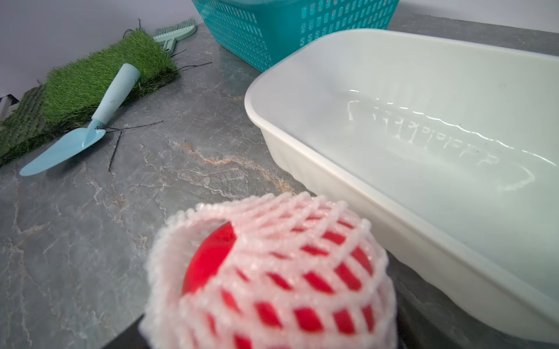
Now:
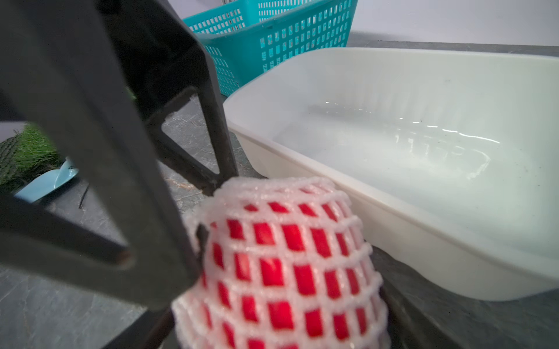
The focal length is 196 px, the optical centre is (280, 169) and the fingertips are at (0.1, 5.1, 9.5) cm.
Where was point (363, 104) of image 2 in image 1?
[395, 98]
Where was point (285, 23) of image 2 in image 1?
out of view
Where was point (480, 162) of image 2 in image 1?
[520, 178]
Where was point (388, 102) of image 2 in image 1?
[423, 101]
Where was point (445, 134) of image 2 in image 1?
[485, 143]
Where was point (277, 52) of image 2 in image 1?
[318, 24]
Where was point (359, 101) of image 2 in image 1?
[391, 94]
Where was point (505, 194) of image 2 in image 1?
[545, 218]
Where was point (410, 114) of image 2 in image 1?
[447, 117]
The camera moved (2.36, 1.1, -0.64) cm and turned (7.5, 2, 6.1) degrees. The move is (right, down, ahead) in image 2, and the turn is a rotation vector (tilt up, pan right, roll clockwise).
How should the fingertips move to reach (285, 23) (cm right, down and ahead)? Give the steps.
Match in image 1: out of view, so can't triangulate
Depth ≈ 21.9 cm
Right of the camera ≈ 0.5 cm
Down from the camera ≈ -15.2 cm
From the fingertips = (right, down, depth) − fingertips = (0.5, -15.2, 21.9) − (0.1, 5.1, 9.5) = (0.4, -20.3, 12.4) cm
Would closing now pinch that exact spot? no
